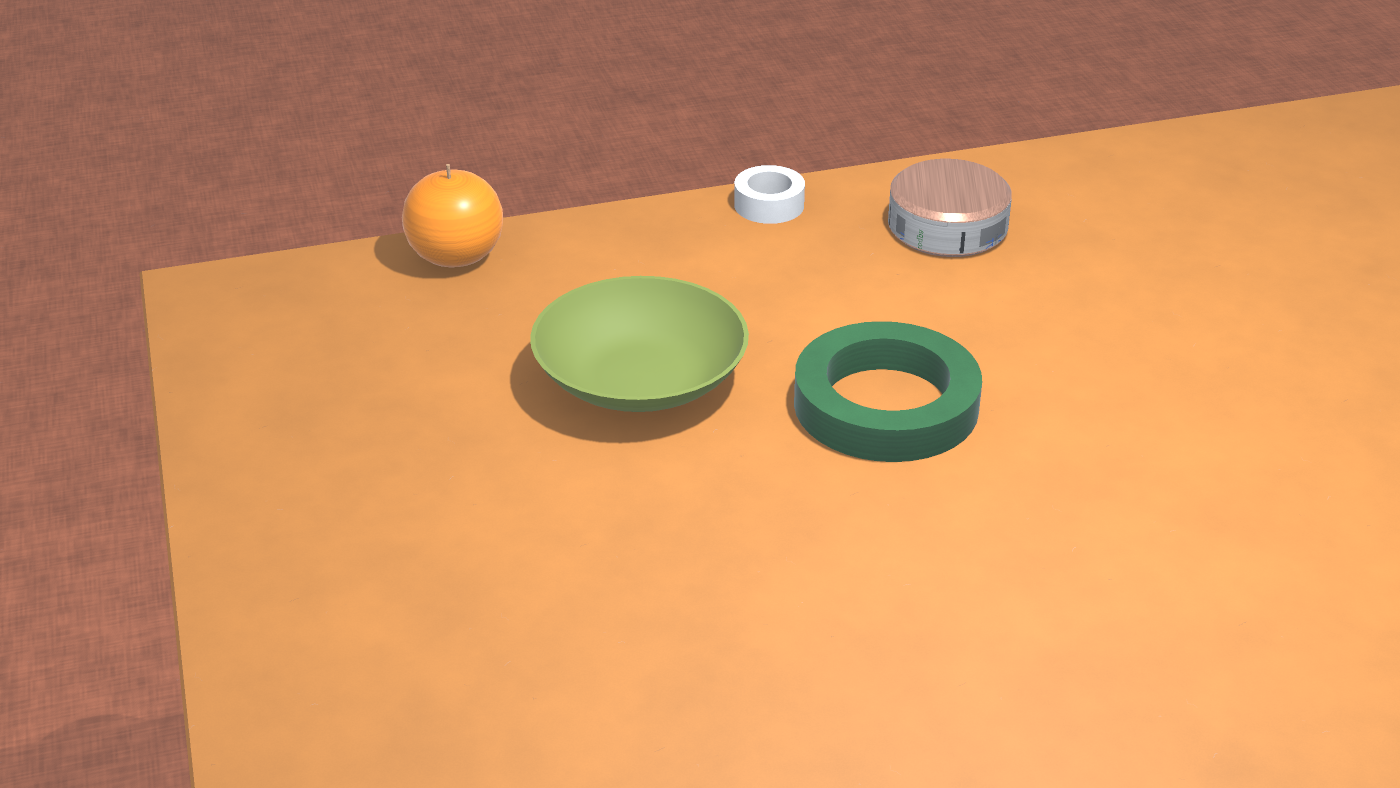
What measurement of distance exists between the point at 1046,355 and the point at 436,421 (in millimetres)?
393

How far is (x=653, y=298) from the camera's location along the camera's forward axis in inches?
48.84

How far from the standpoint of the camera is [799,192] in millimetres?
1356

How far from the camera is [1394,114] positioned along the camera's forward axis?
149.1 centimetres

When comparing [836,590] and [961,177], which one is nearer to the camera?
[836,590]

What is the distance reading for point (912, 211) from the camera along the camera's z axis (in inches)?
51.60

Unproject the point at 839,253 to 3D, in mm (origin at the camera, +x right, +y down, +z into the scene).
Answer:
(97, -98, 1326)

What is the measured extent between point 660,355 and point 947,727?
35.6 cm

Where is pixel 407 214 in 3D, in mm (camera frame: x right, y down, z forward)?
(-198, -121, 1283)

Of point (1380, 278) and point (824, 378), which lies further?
point (1380, 278)

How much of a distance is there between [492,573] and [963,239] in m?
0.441

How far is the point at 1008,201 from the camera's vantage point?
1.321m

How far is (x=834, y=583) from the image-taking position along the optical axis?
105.0 cm

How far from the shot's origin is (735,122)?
3.185 metres

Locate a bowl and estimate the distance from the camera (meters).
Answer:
(639,342), 1.231 meters

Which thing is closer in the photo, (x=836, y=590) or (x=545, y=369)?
(x=836, y=590)

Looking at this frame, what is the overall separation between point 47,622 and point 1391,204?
155.9cm

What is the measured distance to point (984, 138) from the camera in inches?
123.60
